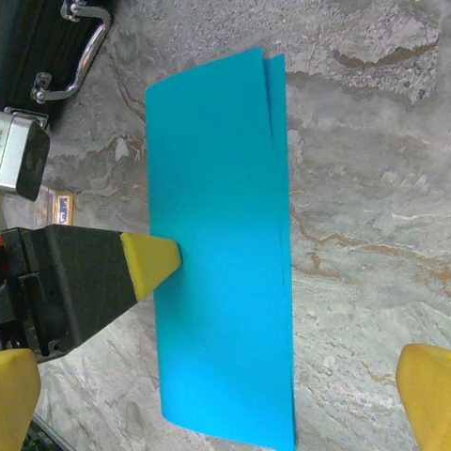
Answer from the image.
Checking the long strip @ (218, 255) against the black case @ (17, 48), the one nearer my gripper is the long strip.
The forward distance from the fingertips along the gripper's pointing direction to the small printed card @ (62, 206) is 27.2 cm.
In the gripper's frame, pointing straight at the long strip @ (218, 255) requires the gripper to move down.
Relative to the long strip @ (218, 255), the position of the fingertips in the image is lower.
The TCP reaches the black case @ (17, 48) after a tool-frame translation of 16.1 cm left, 7.7 cm up and 26.1 cm forward.
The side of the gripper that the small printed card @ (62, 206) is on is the left.
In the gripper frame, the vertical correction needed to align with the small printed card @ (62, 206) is 6.7 cm down.
